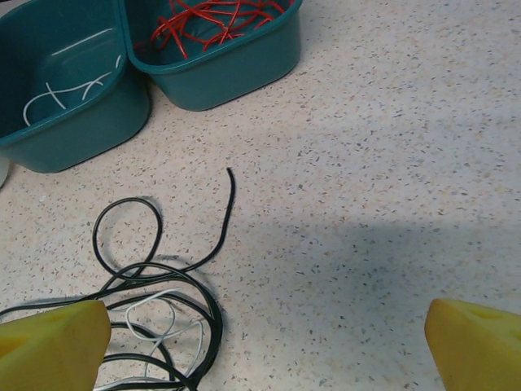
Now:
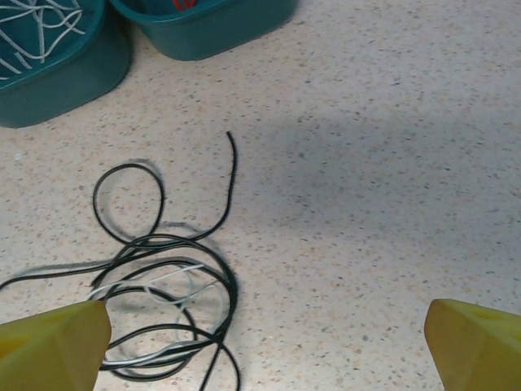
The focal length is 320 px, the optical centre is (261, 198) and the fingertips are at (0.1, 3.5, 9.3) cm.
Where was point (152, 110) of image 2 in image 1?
[162, 153]
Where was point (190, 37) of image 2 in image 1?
[197, 86]
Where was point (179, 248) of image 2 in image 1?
[169, 281]
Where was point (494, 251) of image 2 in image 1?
out of view
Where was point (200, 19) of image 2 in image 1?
[205, 66]
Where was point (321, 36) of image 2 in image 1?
[322, 81]
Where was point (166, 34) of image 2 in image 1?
[176, 84]
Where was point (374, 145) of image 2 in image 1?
[378, 173]
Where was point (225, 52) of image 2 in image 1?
[233, 101]
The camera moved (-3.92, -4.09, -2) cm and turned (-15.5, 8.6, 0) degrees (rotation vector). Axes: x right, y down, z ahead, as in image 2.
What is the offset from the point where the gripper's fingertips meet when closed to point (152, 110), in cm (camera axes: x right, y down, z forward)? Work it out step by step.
Match in image 1: (162, 153)
Lens distortion: small
With the camera's turn undone = (162, 153) rotated by (15.5, -8.6, 0) degrees = (95, 52)
Disparity in y = 52 - 110 = -58 px
Pixels from centre = 52 - 198 = -146 px
Depth = (focal length · move down - pixels from centre · move ahead) / disparity = (320 · (-4.09) - (-146) · (-2)) / (-58) = (-1308.8 - 292) / (-58) = -1600.8 / (-58) = 27.6 cm
Right of the camera = (x - centre x) · depth / focal length = (152 - 261) · 27.6 / 320 = -9.4 cm
Down from the camera = (y - centre y) · depth / focal length = (110 - 198) · 27.6 / 320 = -7.6 cm
Offset = (right, down, depth) - fingertips = (-9.4, -7.6, 27.6) - (0.1, 3.5, 9.3) = (-9.5, -11.1, 18.3) cm
Between the fingers? no
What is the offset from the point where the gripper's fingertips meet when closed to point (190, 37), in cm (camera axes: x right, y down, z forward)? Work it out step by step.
Match in image 1: (197, 86)
Lens distortion: small
With the camera's turn undone = (197, 86) rotated by (15.5, -8.6, 0) degrees = (130, -33)
Disparity in y = -33 - 37 = -70 px
Pixels from centre = -33 - 198 = -231 px
Depth = (focal length · move down - pixels from centre · move ahead) / disparity = (320 · (-4.09) - (-231) · (-2)) / (-70) = (-1308.8 - 462) / (-70) = -1770.8 / (-70) = 25.3 cm
Right of the camera ≈ -5.7 cm
Down from the camera ≈ -12.9 cm
Offset = (right, down, depth) - fingertips = (-5.7, -12.9, 25.3) - (0.1, 3.5, 9.3) = (-5.8, -16.4, 16.0) cm
Between the fingers? no
